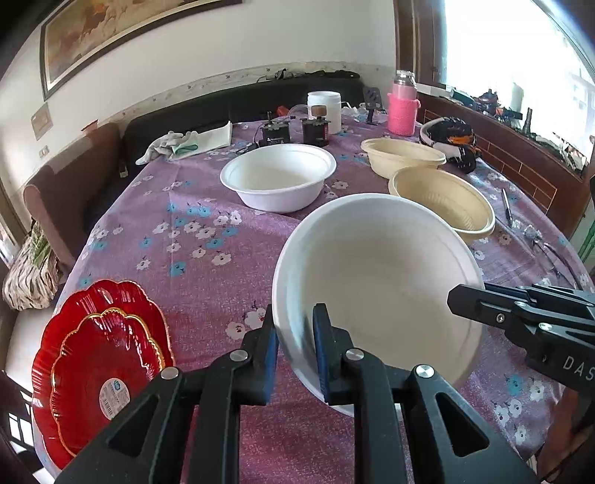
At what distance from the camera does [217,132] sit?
59.9 cm

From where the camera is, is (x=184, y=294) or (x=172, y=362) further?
(x=184, y=294)

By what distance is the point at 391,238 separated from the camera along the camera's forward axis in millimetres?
147

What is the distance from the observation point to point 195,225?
0.967 feet

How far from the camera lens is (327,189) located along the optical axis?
1.027 feet

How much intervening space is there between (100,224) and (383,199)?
459mm

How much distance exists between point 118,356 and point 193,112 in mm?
1588

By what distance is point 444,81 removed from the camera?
1.003 meters

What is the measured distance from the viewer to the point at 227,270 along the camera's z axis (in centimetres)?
23.3

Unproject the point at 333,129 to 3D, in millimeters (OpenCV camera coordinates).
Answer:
(91, -304, 510)

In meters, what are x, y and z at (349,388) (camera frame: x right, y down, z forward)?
(0.018, 0.047, 0.066)

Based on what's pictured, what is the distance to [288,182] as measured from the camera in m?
0.338

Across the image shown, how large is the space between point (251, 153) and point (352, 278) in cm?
26.7

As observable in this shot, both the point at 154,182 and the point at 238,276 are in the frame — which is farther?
the point at 154,182

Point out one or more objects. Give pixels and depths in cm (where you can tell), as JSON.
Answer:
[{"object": "white foam bowl", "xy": [376, 283], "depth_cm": 15.1}, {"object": "pen", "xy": [507, 207]}, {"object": "sofa", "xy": [71, 186]}, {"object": "pink-sleeved bottle", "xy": [402, 108], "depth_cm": 46.4}, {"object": "black-and-white helmet", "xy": [452, 140], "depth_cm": 39.5}, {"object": "white jar", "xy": [334, 117]}]

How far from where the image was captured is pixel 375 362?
71 millimetres

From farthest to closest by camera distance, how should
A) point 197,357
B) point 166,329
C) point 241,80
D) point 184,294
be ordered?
1. point 241,80
2. point 184,294
3. point 197,357
4. point 166,329

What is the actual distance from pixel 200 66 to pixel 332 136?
1475mm
